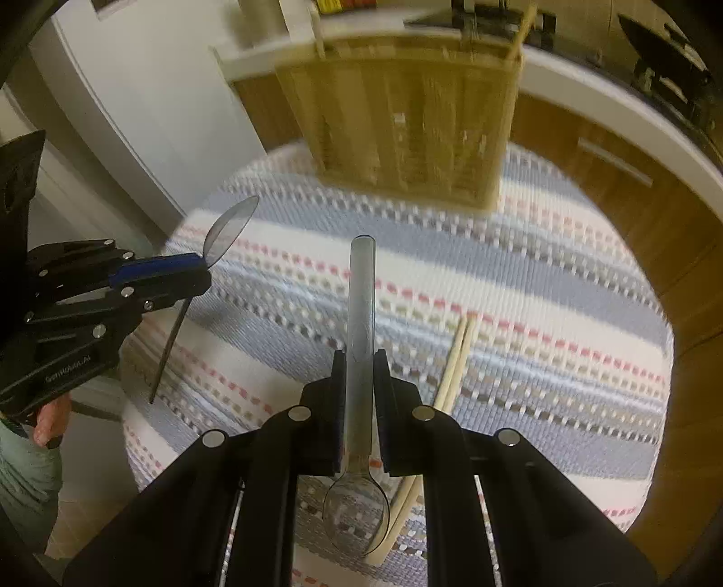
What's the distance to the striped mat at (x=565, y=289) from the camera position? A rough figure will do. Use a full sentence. Seen from the camera, the striped mat at (x=565, y=289) lies at a depth of 0.18 m.
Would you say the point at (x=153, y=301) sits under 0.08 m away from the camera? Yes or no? no
